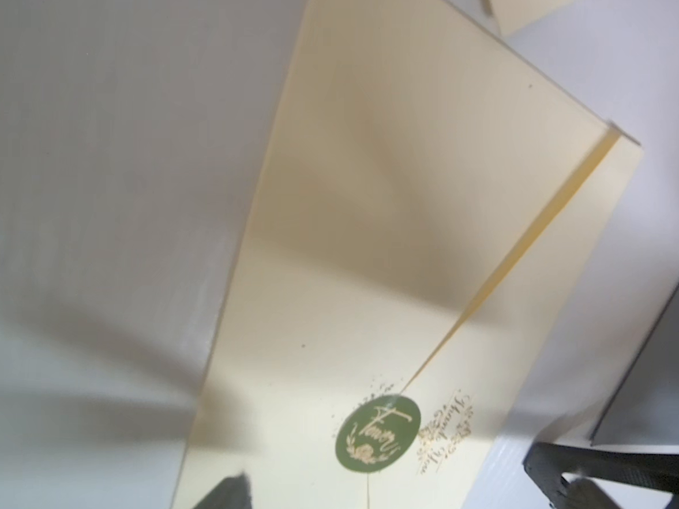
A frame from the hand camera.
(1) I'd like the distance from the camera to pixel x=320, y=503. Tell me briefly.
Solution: About 0.130m.
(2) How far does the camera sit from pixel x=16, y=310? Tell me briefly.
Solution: 0.090m, roughly.
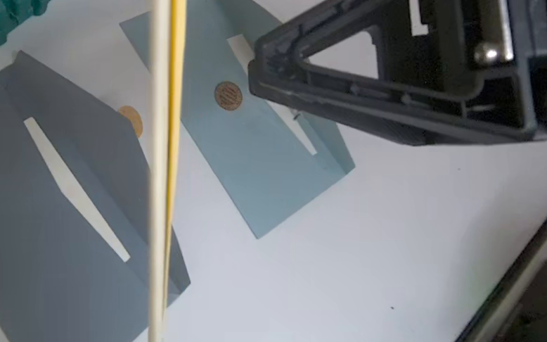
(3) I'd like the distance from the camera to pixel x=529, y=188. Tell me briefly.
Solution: About 0.559m.
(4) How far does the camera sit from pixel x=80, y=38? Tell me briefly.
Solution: 0.380m, roughly.
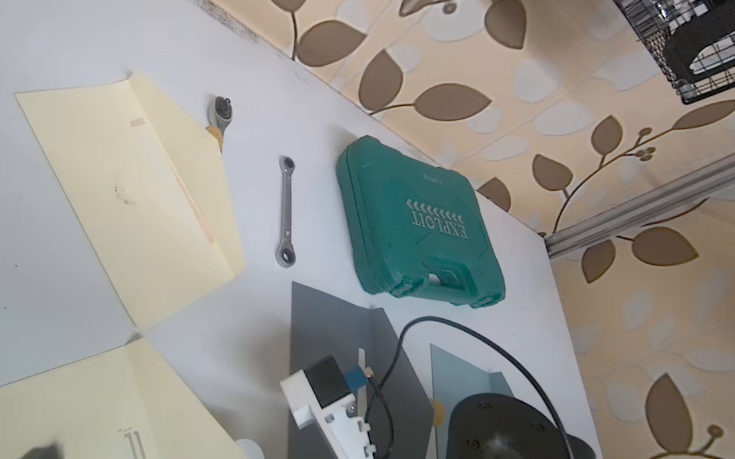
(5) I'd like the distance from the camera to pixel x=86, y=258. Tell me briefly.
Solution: About 0.322m.
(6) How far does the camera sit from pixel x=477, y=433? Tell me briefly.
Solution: 0.281m, roughly.
